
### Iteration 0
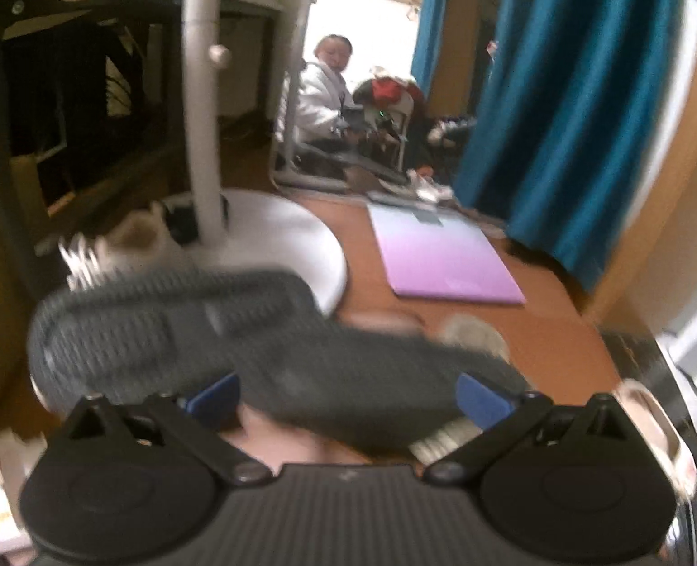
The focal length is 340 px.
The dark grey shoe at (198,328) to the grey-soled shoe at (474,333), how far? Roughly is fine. Roughly 347 mm

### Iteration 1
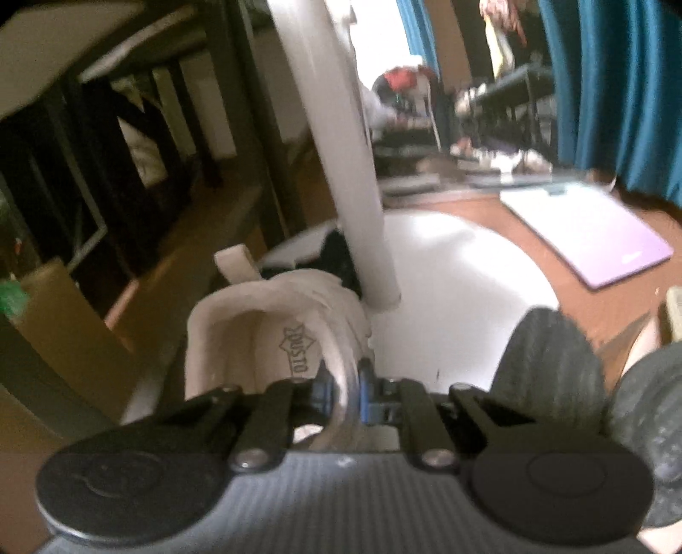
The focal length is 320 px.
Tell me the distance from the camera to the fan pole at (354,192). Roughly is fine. Roughly 231 mm
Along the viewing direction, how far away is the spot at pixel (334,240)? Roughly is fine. Roughly 345 mm
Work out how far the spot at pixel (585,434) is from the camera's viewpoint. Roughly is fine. Roughly 55 mm

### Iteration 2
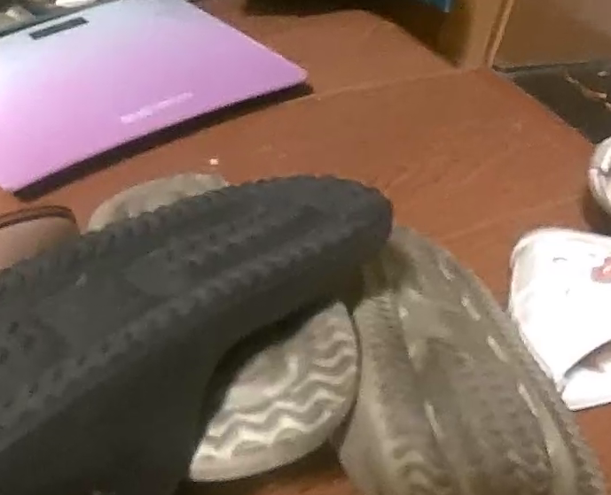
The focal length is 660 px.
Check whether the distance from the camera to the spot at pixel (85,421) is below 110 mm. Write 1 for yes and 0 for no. 0

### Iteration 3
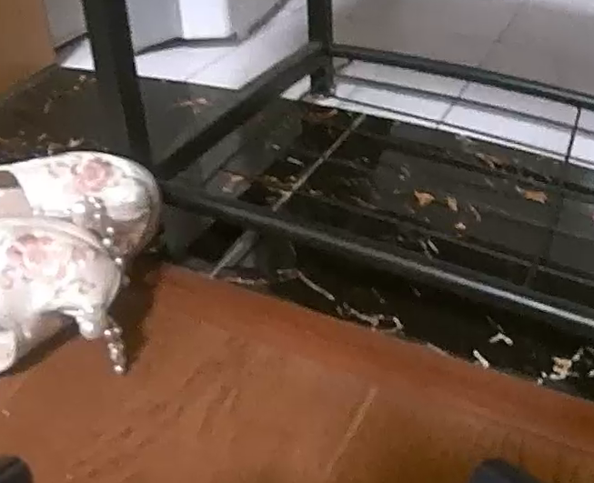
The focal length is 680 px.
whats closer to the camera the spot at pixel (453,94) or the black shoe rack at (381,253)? The black shoe rack at (381,253)
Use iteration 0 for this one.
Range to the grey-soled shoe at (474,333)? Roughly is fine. Roughly 434 mm
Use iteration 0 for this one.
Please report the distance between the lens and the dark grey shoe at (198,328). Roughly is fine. Roughly 256 mm
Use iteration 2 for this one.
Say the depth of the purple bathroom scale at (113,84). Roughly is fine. Roughly 501 mm
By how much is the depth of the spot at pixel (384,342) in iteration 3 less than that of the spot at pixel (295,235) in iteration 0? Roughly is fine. 116 mm
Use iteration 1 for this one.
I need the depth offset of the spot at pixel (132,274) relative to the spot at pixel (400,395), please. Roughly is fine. Roughly 416 mm
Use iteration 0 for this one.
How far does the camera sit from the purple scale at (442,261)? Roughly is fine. Roughly 567 mm
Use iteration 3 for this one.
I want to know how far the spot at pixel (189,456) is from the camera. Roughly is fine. Roughly 336 mm
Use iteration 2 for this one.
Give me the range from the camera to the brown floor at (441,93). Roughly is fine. Roughly 568 mm
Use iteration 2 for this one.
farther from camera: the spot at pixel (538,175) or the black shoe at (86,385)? The spot at pixel (538,175)
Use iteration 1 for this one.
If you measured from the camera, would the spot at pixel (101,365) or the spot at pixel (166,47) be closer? The spot at pixel (101,365)
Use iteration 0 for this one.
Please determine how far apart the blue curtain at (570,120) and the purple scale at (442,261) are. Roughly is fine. Roughly 377 mm
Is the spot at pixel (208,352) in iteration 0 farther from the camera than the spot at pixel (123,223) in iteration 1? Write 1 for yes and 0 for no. 0
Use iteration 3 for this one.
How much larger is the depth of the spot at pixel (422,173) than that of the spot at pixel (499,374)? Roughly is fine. Roughly 182 mm
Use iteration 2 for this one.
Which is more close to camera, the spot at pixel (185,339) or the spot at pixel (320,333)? The spot at pixel (185,339)
